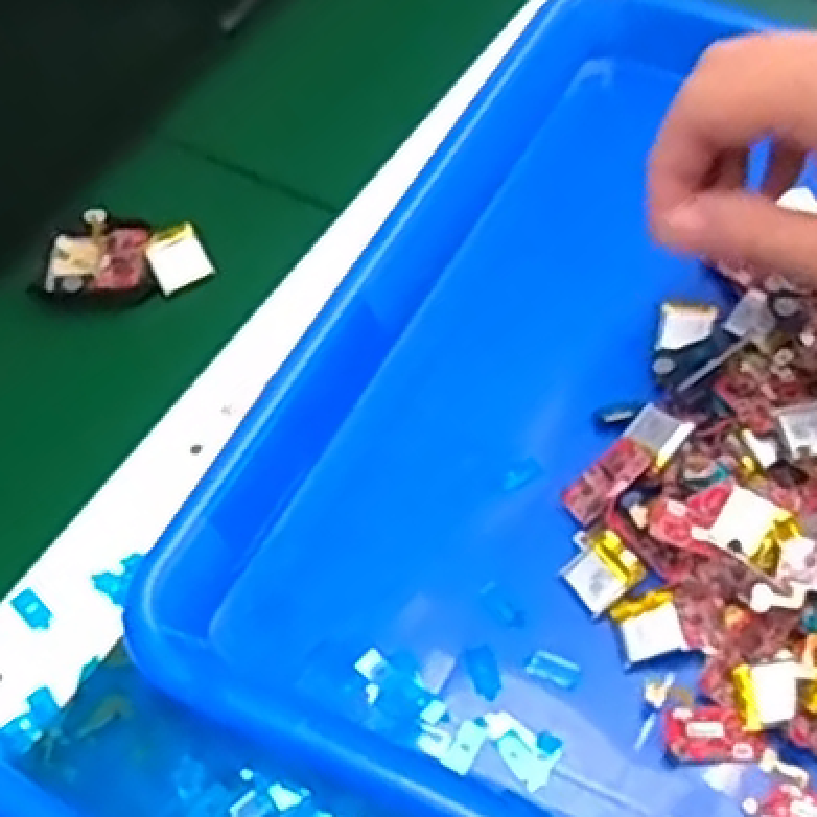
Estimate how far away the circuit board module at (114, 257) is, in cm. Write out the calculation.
Endpoints: (42, 271), (215, 271)
Actual size ~ 6.6 cm
Apparent size = 215 - 42 = 173 px
Focal length ~ 1240 px
Depth = focal length * actual size / apparent size = 1240 * 6.6 / 173 = 47.3 cm
